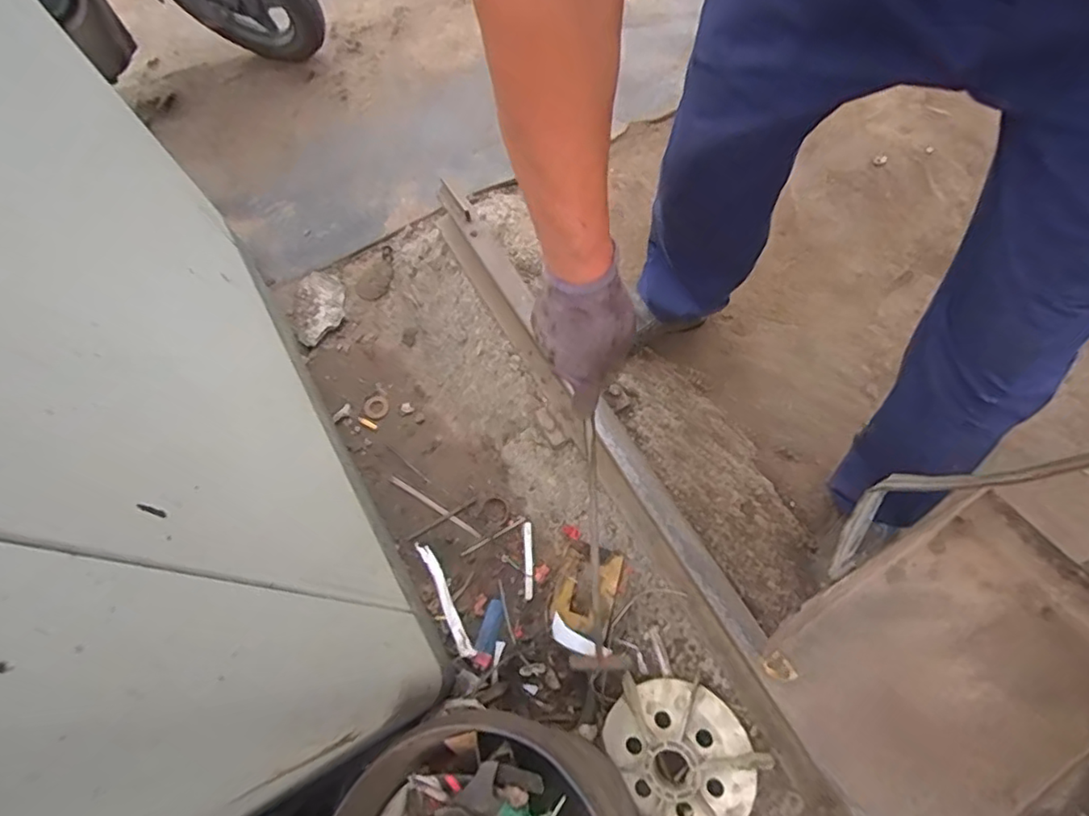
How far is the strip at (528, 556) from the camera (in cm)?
97.6
